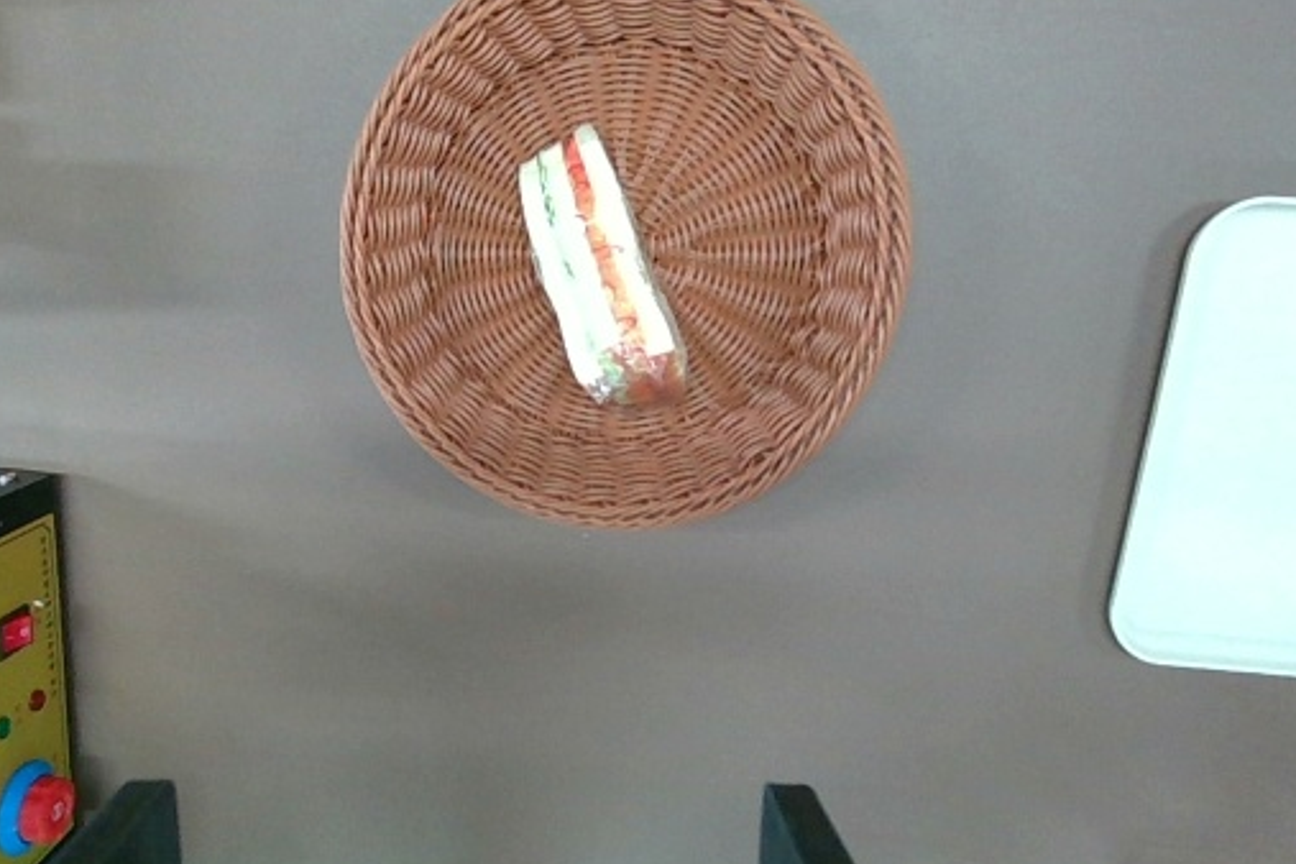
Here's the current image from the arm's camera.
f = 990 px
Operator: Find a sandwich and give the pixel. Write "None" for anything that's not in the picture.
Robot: (601,272)
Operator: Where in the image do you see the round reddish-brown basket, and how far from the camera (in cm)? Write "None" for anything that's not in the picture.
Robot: (801,389), 53.7 centimetres
